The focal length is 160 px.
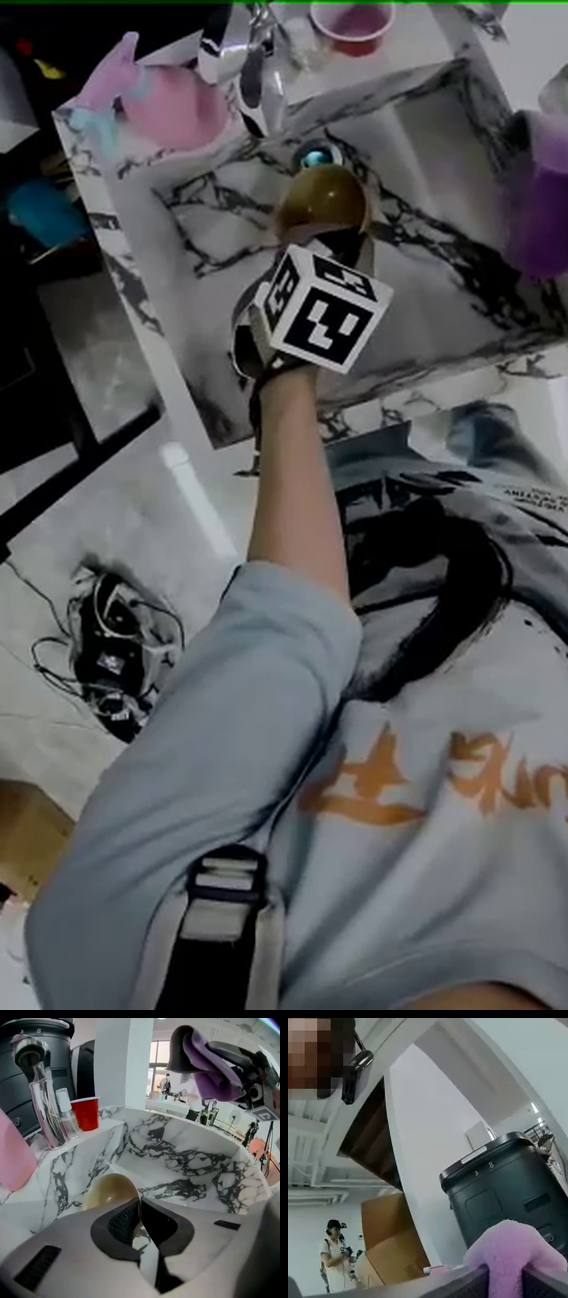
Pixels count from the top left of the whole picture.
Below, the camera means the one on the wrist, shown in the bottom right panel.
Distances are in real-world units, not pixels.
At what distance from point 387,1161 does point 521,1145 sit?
2378 millimetres

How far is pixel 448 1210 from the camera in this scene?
102.5 cm

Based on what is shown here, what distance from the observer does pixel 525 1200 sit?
529mm

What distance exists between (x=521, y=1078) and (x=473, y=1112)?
290.3 cm

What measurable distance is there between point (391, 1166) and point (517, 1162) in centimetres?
239.5

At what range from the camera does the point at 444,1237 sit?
2.809 feet

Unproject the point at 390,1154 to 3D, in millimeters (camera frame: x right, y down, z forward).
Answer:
(-585, -54, 2695)

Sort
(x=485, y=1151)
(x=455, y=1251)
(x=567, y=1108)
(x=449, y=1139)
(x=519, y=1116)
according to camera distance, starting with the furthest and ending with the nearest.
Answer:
(x=519, y=1116) > (x=449, y=1139) > (x=455, y=1251) > (x=485, y=1151) > (x=567, y=1108)

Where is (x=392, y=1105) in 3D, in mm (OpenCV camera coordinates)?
(-289, -411, 1341)

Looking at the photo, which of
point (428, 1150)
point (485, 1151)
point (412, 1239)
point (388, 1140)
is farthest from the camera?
point (388, 1140)

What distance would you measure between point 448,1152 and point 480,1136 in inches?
24.87

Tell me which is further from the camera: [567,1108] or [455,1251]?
[455,1251]

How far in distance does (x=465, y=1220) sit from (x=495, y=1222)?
0.523ft

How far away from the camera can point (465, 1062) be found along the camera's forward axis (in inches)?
133.38

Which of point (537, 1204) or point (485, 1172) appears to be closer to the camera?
point (537, 1204)

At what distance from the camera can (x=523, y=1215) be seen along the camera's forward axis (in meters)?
0.515

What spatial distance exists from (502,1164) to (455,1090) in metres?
2.696

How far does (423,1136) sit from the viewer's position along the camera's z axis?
4.485ft

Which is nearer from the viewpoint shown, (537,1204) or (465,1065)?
(537,1204)

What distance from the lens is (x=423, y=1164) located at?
1155 millimetres

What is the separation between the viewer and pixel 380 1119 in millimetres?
2263

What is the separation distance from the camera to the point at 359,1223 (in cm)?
341.3

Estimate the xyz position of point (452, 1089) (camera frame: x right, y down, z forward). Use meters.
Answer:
(0.360, -1.251, 2.898)
